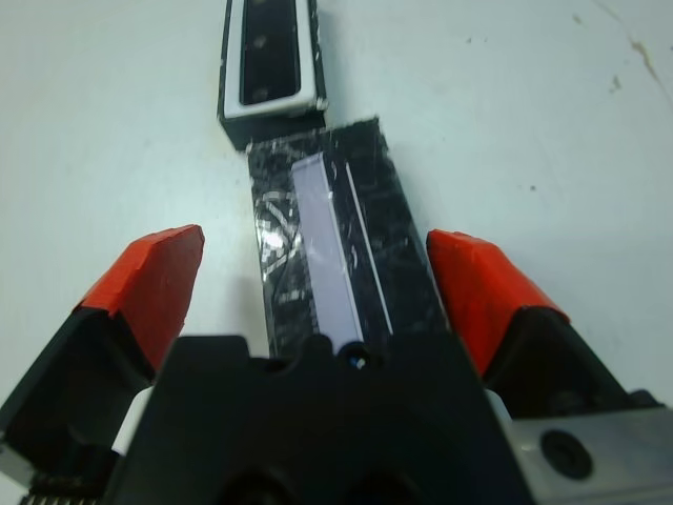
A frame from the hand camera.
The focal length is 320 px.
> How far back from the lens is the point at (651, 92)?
Looks like 0.139 m.
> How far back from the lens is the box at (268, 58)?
Looks like 0.151 m.
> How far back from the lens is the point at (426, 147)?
Looks like 0.146 m.
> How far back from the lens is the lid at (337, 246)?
Looks like 0.103 m.
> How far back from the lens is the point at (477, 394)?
Looks like 0.050 m.
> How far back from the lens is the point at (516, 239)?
Looks like 0.124 m.
